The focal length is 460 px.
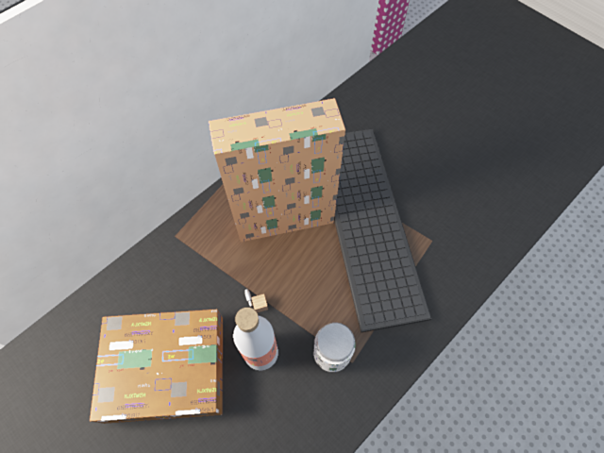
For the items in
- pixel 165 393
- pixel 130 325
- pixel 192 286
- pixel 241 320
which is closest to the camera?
pixel 241 320

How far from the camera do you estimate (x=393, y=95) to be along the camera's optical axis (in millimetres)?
1083

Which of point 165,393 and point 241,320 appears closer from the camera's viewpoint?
point 241,320

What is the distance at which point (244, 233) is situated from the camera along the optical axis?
886mm

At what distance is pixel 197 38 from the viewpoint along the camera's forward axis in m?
1.126

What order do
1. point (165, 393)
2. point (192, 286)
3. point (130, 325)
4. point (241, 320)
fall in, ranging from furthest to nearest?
point (192, 286)
point (130, 325)
point (165, 393)
point (241, 320)

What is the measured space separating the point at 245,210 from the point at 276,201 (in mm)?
57

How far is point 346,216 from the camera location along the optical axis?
92.1 cm

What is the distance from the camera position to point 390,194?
94.6 centimetres

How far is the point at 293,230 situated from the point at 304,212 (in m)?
0.070

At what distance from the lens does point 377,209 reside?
92.8cm

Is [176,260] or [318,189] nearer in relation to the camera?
[318,189]

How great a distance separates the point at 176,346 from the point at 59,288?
2.622 ft

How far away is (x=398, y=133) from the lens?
3.395ft

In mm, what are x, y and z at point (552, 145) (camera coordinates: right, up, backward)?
(551, 178, -1018)

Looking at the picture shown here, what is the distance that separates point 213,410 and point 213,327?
131 millimetres

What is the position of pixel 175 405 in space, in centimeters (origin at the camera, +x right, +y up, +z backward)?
(-20.0, -28.1, -72.7)

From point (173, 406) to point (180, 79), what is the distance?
2.630ft

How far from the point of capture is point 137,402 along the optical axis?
0.730 m

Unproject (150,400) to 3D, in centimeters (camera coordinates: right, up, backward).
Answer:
(-23.9, -27.5, -73.1)

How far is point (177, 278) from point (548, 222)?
0.746 m

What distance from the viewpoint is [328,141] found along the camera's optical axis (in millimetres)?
681
